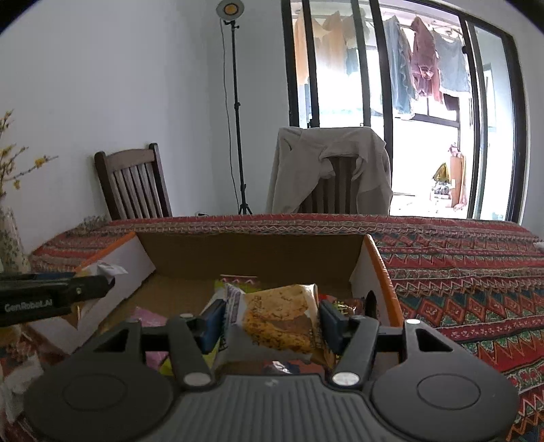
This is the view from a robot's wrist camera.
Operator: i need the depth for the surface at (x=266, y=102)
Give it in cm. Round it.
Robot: 164 cm.
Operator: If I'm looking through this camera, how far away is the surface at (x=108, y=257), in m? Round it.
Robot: 0.28 m.
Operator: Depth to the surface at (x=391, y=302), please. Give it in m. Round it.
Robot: 0.17 m.
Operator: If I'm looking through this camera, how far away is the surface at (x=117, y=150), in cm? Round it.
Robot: 83 cm.
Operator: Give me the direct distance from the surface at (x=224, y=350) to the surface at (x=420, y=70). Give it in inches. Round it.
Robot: 118 in.
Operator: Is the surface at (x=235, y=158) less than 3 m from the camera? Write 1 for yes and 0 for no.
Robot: 1
